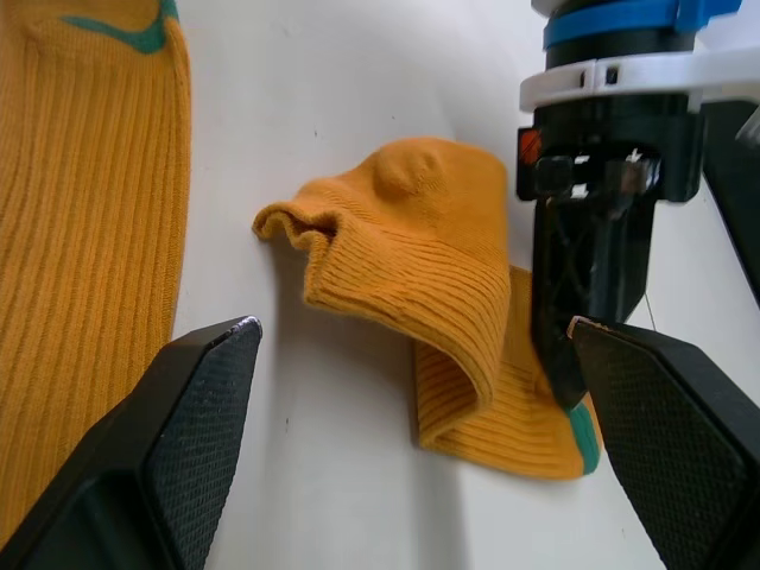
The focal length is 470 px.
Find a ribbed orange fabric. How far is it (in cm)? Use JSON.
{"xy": [401, 234], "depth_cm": 13.7}
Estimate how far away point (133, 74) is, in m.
0.126
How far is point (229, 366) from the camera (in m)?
0.084
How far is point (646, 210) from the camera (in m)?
0.155
